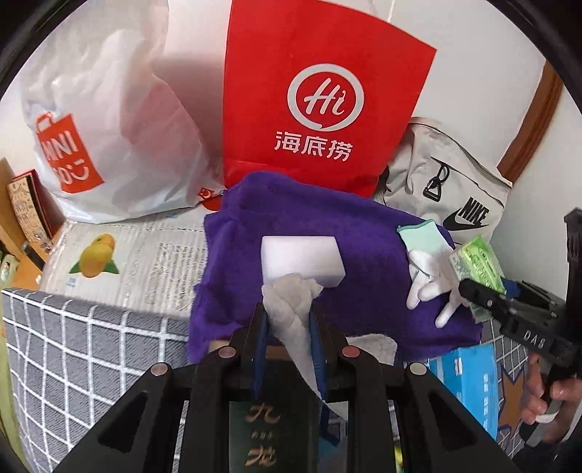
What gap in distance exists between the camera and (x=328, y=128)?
230 mm

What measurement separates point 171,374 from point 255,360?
32 millimetres

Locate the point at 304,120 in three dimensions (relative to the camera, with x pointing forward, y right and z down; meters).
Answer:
(0.223, 0.020, -0.151)

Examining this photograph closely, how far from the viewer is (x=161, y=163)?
0.198m

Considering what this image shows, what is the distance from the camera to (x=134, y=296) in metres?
0.195

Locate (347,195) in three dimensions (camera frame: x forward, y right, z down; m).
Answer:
(0.293, 0.083, -0.079)

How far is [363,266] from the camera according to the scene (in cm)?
26.9

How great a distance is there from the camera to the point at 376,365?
7.0cm

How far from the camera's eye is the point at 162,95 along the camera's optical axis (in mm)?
153

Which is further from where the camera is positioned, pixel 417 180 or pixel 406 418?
pixel 417 180

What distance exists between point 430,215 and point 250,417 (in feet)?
1.189

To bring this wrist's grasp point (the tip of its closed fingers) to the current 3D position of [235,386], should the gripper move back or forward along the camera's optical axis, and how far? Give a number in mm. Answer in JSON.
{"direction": "back", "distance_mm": 64}

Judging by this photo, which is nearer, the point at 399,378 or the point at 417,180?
the point at 399,378

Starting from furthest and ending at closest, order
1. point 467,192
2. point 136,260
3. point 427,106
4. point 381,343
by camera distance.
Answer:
1. point 427,106
2. point 467,192
3. point 136,260
4. point 381,343

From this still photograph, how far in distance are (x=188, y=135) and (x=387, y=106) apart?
0.771 ft

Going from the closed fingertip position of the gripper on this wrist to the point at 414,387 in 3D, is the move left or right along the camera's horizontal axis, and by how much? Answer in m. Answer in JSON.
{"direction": "right", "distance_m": 0.042}

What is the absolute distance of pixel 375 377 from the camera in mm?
63

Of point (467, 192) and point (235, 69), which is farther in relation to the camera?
point (467, 192)

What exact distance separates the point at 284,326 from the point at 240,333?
0.079 feet

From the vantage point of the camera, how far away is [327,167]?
0.278m

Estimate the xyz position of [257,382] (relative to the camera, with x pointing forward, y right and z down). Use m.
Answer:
(0.072, -0.011, 0.048)

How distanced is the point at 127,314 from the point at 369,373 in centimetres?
20.8

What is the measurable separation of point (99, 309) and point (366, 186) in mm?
372

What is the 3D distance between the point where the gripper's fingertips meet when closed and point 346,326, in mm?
115

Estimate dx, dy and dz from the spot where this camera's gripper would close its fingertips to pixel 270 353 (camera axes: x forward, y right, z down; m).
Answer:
(0.009, -0.011, 0.033)

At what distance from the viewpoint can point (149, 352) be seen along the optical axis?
0.520 ft

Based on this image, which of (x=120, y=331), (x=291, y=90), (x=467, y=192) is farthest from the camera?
(x=467, y=192)
